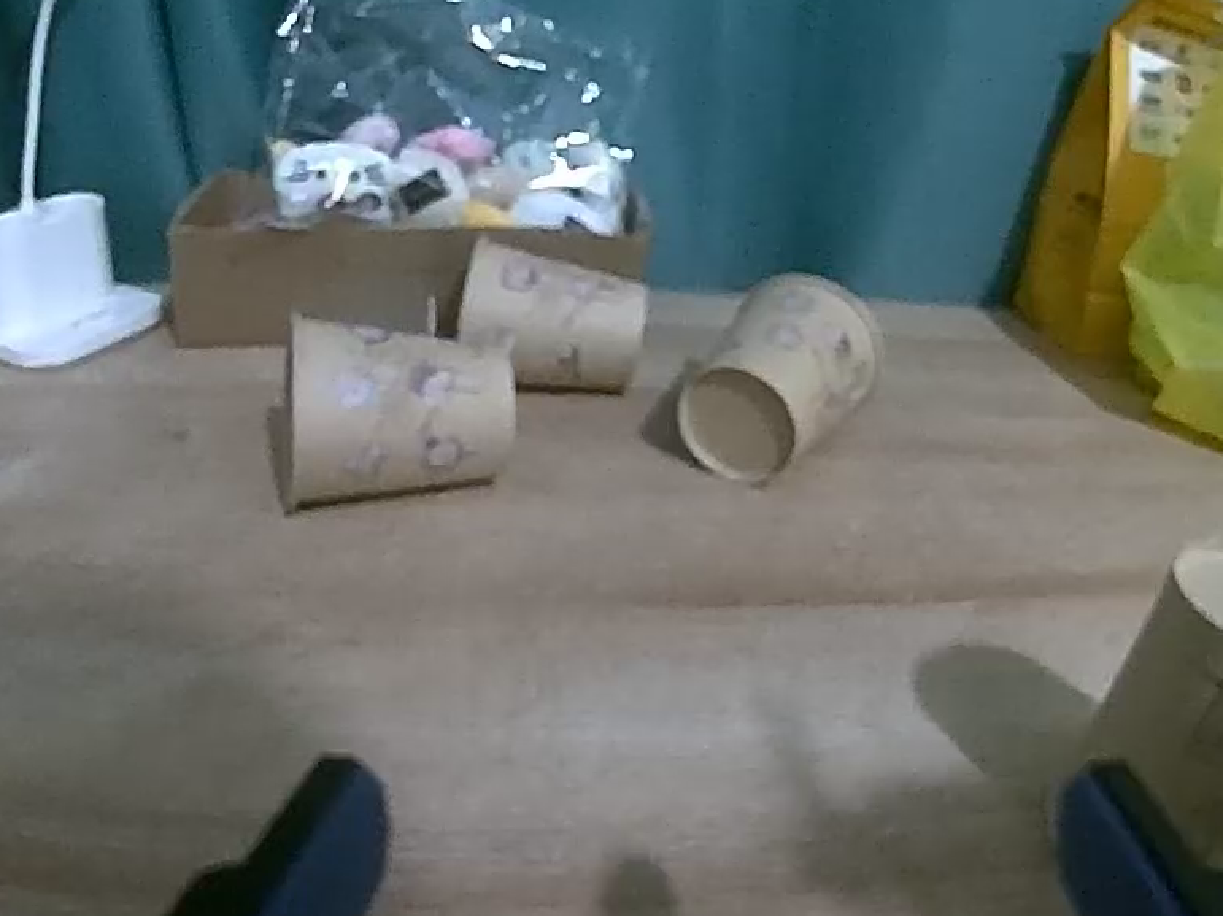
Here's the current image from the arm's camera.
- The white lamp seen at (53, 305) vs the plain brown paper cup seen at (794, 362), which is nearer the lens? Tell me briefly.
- Looks like the plain brown paper cup.
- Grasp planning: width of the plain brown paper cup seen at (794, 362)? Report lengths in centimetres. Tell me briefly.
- 6.0cm wide.
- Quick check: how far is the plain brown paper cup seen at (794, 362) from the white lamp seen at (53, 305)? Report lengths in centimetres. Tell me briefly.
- Roughly 41.6cm in a straight line.
